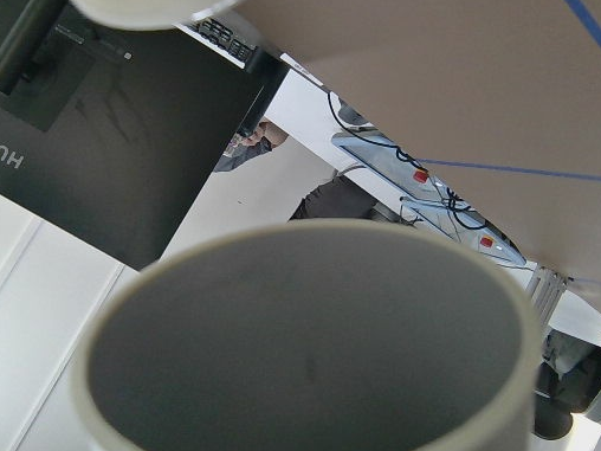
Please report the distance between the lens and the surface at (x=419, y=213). Its depth is about 57.8 inches.
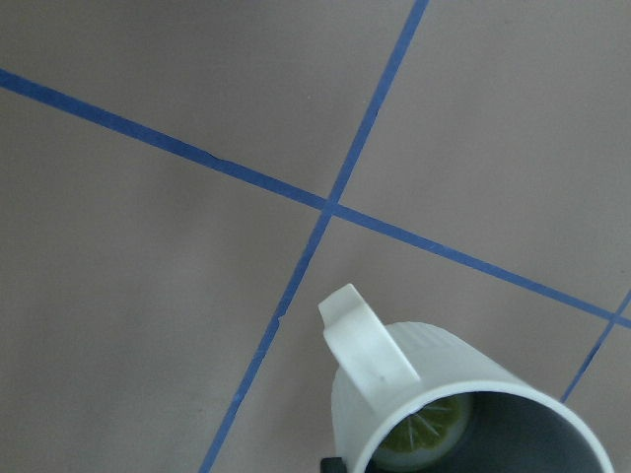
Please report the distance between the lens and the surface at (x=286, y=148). Its depth is about 13.1 inches.
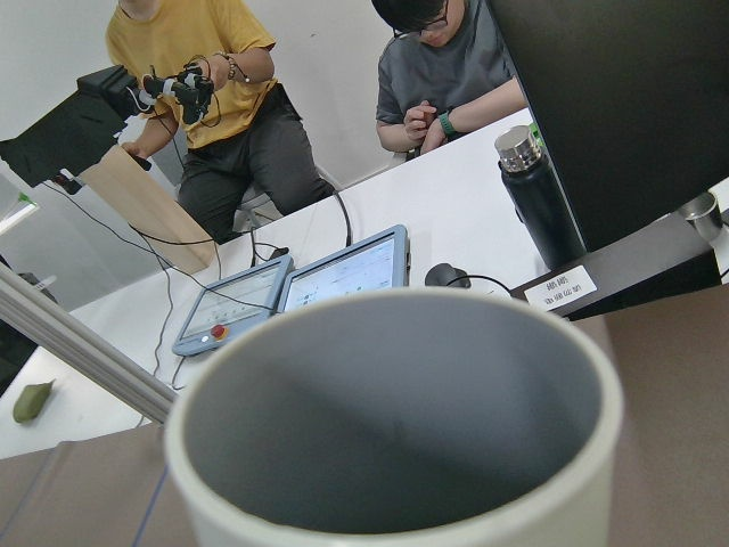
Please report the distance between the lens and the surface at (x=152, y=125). Its depth is about 69.2 inches.
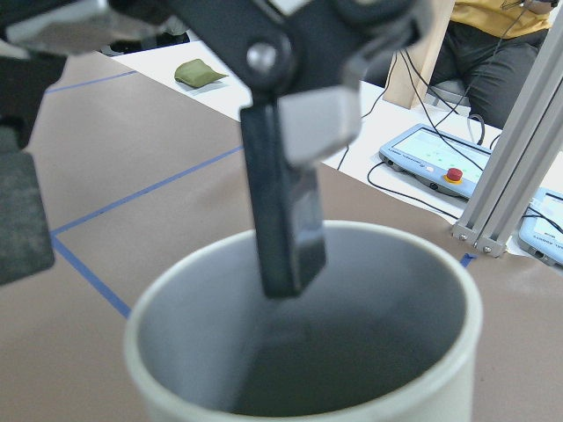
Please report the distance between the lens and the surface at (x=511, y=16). Its depth is about 51.9 inches.
